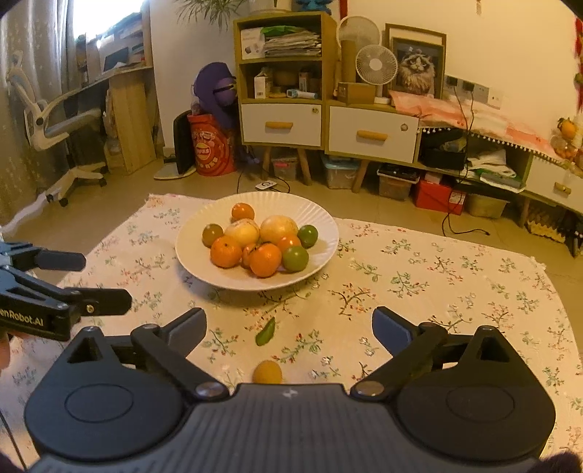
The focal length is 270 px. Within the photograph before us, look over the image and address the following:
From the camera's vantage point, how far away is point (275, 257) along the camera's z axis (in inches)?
11.50

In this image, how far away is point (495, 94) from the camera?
0.855m

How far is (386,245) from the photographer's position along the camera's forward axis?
1.236 ft

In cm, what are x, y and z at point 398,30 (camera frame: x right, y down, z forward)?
(48.6, -97.2, 84.3)

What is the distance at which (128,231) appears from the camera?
422mm

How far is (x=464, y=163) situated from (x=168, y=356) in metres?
1.163

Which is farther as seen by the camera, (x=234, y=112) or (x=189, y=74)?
(x=189, y=74)

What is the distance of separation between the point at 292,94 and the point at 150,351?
117.2 centimetres

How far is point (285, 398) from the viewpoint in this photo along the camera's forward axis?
0.178 ft

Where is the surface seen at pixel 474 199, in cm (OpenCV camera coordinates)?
(82.5, -21.2, 99.0)

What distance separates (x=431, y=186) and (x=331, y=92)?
57.4 centimetres

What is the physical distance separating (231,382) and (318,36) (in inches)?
44.02

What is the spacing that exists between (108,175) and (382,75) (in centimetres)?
180.1

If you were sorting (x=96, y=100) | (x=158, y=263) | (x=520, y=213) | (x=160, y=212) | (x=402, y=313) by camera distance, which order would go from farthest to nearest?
(x=96, y=100), (x=520, y=213), (x=160, y=212), (x=158, y=263), (x=402, y=313)

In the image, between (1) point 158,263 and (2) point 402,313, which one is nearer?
(2) point 402,313

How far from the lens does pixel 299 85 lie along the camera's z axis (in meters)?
1.069

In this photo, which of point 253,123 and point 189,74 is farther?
point 189,74

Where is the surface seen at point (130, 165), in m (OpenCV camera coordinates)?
(-1.066, -0.552, 1.547)

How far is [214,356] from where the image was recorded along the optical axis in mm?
250

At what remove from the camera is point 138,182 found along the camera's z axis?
56.72 inches

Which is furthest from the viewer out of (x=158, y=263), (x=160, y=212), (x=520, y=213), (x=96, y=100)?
(x=96, y=100)

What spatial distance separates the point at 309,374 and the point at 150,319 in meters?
0.191

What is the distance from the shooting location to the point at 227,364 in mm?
243
